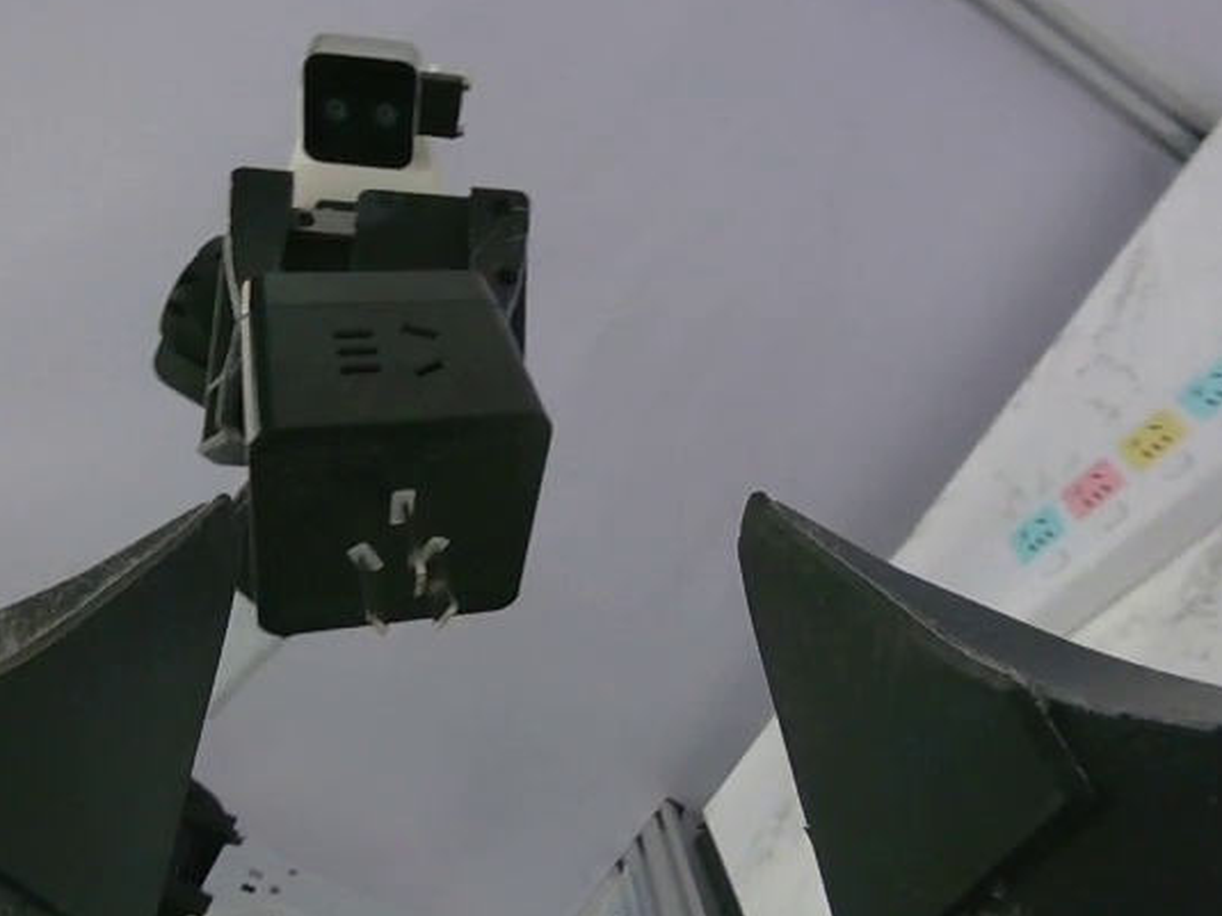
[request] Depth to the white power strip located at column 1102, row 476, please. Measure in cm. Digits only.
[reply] 55.0
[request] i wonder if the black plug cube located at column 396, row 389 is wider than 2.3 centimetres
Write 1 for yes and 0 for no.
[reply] 1
